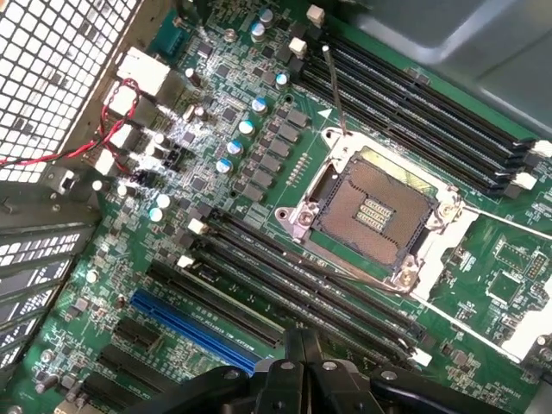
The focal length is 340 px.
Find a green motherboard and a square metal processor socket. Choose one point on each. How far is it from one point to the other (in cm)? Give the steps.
Green motherboard: at (495, 275), depth ~ 20.7 cm
Square metal processor socket: at (373, 213), depth ~ 20.7 cm
Difference in the image plane ~ 8.5 cm
Depth difference = 20.7 - 20.7 = 0.0 cm
Distance = sqrt(difference in the image plane**2 + depth difference**2) = sqrt(8.5**2 + 0.0**2) = 8.5 cm
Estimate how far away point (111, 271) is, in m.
0.21
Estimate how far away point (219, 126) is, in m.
0.21
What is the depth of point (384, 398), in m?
0.10
